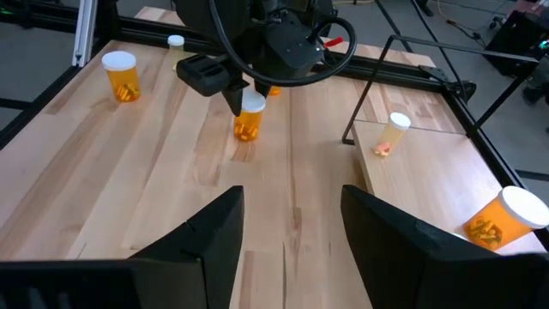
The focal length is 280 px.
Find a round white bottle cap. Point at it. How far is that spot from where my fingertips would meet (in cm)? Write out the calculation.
Where the fingertips would meet: at (300, 199), depth ≈ 10.9 cm
Round white bottle cap: at (399, 120), depth ≈ 34.5 cm
Forward = object depth - fingertip depth = 34.5 - 10.9 = 23.6 cm
Right of the fingertips ≈ 14.6 cm
Down from the fingertips ≈ -5.8 cm
Total distance = √(forward² + right² + down²) = √(23.6² + 14.6² + (-5.8)²) = 28.4 cm
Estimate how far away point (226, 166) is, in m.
0.387
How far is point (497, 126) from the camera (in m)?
2.220
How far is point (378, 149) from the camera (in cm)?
38.1
